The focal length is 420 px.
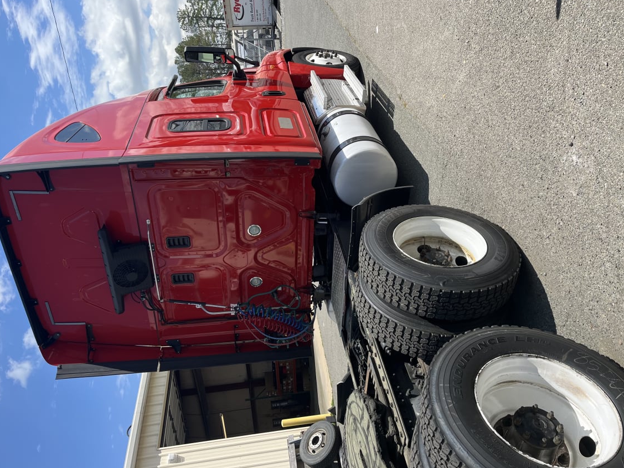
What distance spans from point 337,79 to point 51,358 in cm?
449

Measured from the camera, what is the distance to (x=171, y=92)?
4.68 m

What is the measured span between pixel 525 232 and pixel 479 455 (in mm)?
1454

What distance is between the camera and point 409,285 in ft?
7.74

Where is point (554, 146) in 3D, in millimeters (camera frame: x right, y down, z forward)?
(1309, -472, 2251)

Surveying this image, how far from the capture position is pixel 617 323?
1.89 meters

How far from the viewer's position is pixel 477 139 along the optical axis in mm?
3001

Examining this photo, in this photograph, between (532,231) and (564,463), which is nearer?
(564,463)

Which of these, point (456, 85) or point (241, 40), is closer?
point (456, 85)

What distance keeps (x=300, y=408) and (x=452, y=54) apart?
1057cm

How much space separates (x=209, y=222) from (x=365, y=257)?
5.33ft

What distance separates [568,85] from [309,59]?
4.54 m

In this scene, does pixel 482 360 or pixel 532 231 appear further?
pixel 532 231

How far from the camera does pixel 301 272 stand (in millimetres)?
4137

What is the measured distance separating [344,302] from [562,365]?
6.11 feet

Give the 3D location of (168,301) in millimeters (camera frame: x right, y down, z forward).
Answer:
(-1339, 626, 3974)

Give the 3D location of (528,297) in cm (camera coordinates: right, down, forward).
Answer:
(132, 39, 255)

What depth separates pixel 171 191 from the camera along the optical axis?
351 cm

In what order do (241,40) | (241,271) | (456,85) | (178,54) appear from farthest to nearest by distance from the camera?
(178,54) → (241,40) → (241,271) → (456,85)

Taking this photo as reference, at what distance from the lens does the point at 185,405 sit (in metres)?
11.0

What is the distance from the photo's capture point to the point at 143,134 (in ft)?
11.8

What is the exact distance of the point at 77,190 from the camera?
3.38 m

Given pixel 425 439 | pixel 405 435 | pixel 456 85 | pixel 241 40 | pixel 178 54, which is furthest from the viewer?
pixel 178 54
